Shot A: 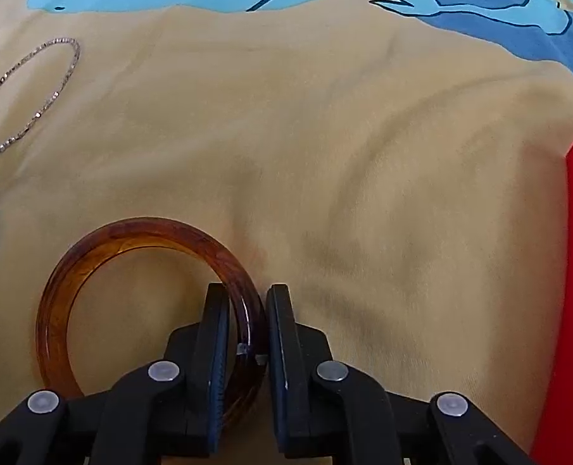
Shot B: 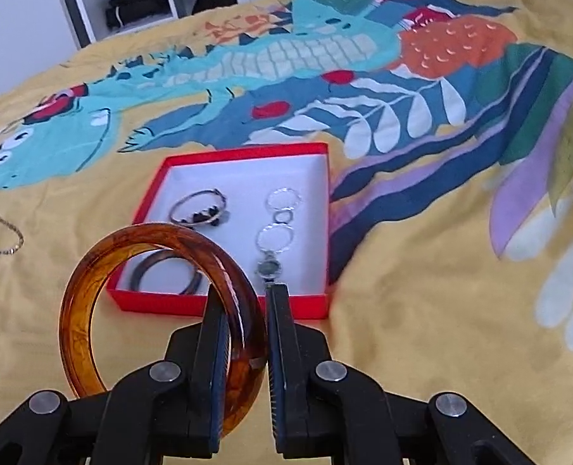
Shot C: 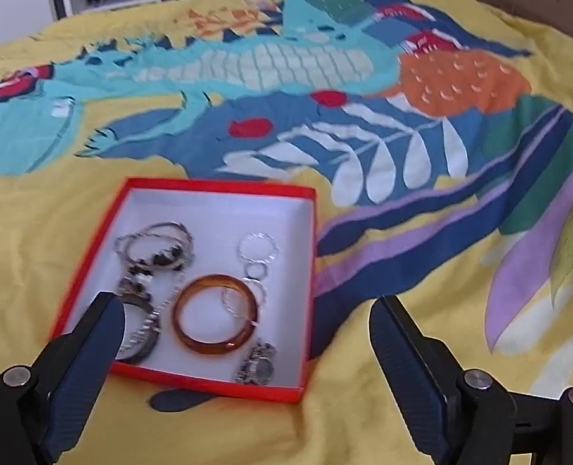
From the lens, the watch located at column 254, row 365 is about 29.6 cm away.
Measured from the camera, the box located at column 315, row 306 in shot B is 31.1 cm away.
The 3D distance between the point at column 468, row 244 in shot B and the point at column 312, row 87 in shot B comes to 39.3 cm.
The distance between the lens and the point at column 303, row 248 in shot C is 37.3 cm.
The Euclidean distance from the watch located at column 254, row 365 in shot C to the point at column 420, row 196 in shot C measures 25.2 cm.
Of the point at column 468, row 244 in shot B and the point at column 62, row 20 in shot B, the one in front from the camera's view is the point at column 468, row 244 in shot B.
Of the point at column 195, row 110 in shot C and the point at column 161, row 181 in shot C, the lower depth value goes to the point at column 161, row 181 in shot C.
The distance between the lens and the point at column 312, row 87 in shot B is 60.9 cm.
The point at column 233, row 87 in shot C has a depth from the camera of 60.3 cm.
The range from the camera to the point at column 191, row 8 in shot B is 168.1 cm.
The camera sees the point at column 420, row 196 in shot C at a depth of 41.4 cm.
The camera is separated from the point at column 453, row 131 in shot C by 48.4 cm.
